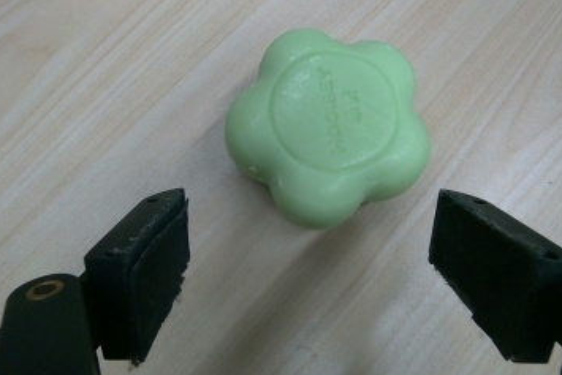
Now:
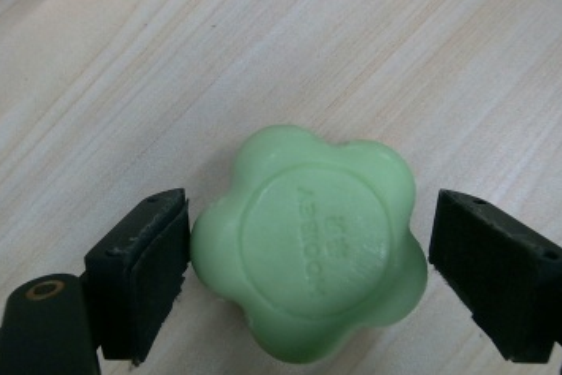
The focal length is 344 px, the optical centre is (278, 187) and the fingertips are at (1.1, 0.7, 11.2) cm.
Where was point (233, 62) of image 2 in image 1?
[256, 9]
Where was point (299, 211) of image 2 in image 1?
[320, 87]
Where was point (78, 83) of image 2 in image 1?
[123, 25]
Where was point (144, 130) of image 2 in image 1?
[179, 63]
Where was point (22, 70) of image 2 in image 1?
[77, 16]
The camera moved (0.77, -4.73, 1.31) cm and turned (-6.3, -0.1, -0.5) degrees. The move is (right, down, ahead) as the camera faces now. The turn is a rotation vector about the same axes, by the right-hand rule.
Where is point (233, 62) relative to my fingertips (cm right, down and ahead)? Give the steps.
Same point in image 1: (256, 9)
Lens distortion: small
Corrected for the turn = (256, 9) rotated by (6.3, 0.1, 0.5) degrees = (257, -42)
Disparity in y = -42 − 62 = -104 px
Pixels from centre = -42 − 187 = -229 px
Depth = (focal length × move down − pixels from centre × move ahead) ÷ disparity = (344 × (-4.73) − (-229) × 1.31) ÷ (-104) = (-1627.12 − (-299.99)) ÷ (-104) = -1327.13 ÷ (-104) = 12.8 cm
Right of the camera = (x − centre x) × depth ÷ focal length = (233 − 278) × 12.8 ÷ 344 = -1.7 cm
Down from the camera = (y − centre y) × depth ÷ focal length = (62 − 187) × 12.8 ÷ 344 = -4.7 cm
Offset = (right, down, depth) − fingertips = (-1.7, -4.7, 12.8) − (1.1, 0.7, 11.2) = (-2.8, -5.4, 1.6) cm
Between the fingers? no
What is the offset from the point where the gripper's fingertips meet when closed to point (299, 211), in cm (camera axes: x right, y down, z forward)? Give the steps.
Same point in image 1: (320, 87)
Lens distortion: small
Corrected for the turn = (320, 87) rotated by (6.3, 0.1, 0.5) degrees = (323, 45)
Disparity in y = 45 − 211 = -166 px
Pixels from centre = 45 − 187 = -142 px
Depth = (focal length × move down − pixels from centre × move ahead) ÷ disparity = (344 × (-4.73) − (-142) × 1.31) ÷ (-166) = (-1627.12 − (-186.02)) ÷ (-166) = -1441.1 ÷ (-166) = 8.7 cm
Right of the camera = (x − centre x) × depth ÷ focal length = (299 − 278) × 8.7 ÷ 344 = 0.5 cm
Down from the camera = (y − centre y) × depth ÷ focal length = (211 − 187) × 8.7 ÷ 344 = 0.6 cm
Offset = (right, down, depth) − fingertips = (0.5, 0.6, 8.7) − (1.1, 0.7, 11.2) = (-0.6, -0.1, -2.5) cm
Between the fingers? yes
